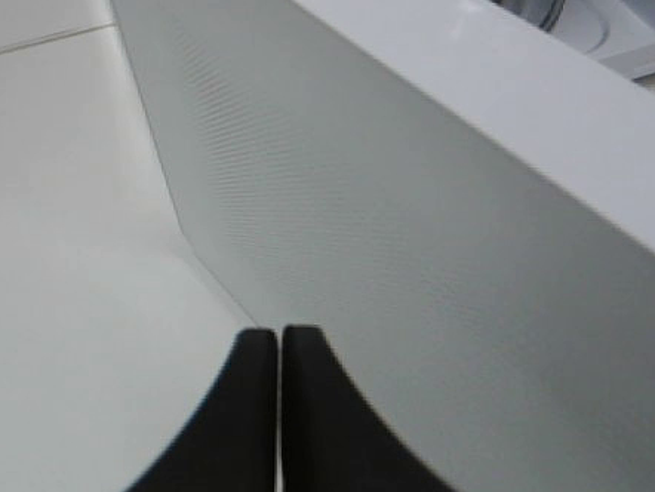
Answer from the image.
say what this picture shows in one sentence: A close view of a grey, finely textured panel with a white edge beside a plain pale surface, with two black gripper fingers at the bottom.
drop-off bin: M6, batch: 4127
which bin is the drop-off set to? The drop-off bin is M6.
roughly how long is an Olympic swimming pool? An Olympic swimming pool is 50 metres long.
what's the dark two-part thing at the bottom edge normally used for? Gripping and holding objects
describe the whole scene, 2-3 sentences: A grey panel with a fine pattern and a white edge runs diagonally across the view, next to a smooth pale surface on the left. Two black gripper fingers come in from the bottom, close together. A bit of a rounded, shiny object is cut off at the top right.
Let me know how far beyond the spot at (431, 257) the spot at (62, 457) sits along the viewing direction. 17.3 cm
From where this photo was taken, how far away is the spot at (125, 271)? 42.8 cm
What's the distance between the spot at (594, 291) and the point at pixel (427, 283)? 5.9 cm
